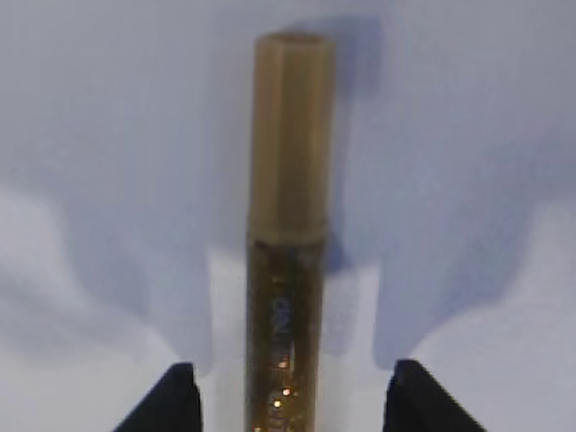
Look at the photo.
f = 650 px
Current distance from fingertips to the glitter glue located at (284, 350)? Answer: 0.2 inches.
